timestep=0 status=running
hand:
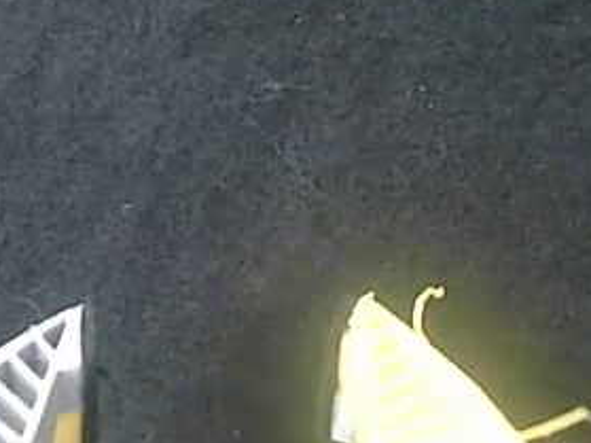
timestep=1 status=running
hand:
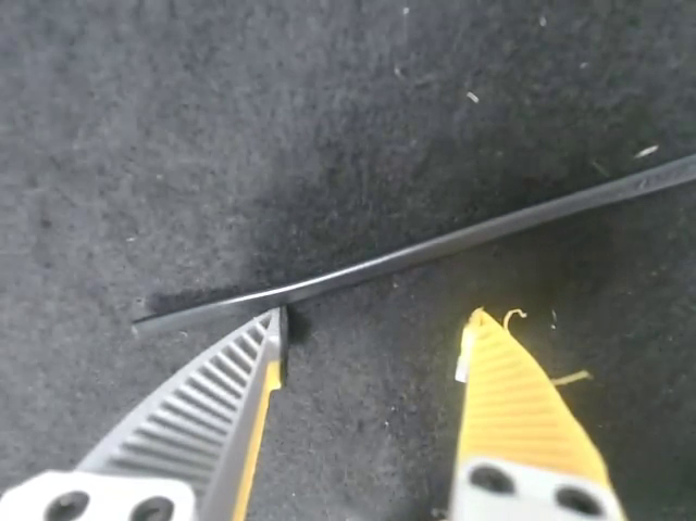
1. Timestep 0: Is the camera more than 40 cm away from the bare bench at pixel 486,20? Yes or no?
No
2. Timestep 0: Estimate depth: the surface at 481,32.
The surface at 481,32 is at a depth of 17.5 cm.
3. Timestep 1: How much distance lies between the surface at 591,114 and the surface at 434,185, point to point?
The direct distance between the surface at 591,114 and the surface at 434,185 works out to 3.9 cm.
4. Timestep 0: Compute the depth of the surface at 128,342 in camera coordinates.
The estimated depth of the surface at 128,342 from the camera is 15.8 cm.
